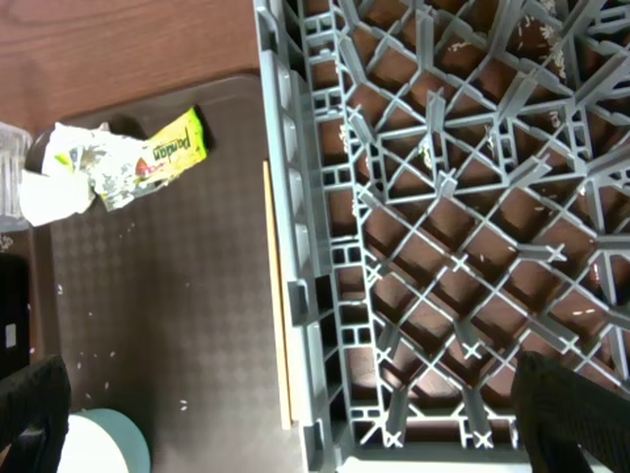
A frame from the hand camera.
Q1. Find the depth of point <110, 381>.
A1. 0.429 m

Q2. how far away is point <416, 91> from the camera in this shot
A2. 0.351 m

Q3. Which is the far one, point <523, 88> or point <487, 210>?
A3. point <487, 210>

